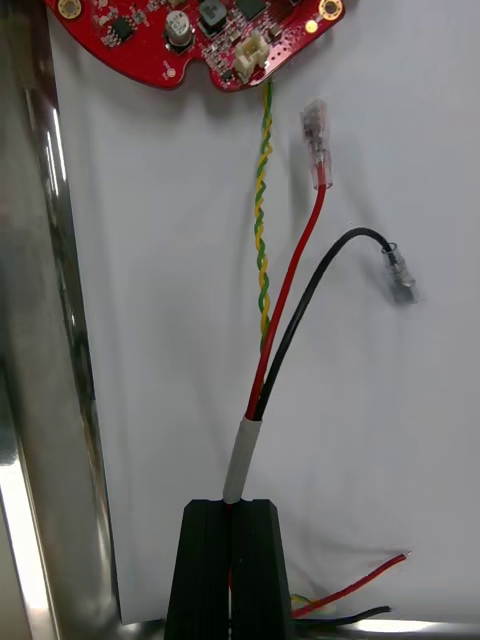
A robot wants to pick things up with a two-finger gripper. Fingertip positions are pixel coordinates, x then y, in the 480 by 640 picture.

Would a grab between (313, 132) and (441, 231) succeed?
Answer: No

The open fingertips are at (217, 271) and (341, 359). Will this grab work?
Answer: Yes

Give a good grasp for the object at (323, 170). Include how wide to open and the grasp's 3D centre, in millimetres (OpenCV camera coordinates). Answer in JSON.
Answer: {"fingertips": [[249, 285], [331, 311]], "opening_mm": 27, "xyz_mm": [19, -7, 125]}

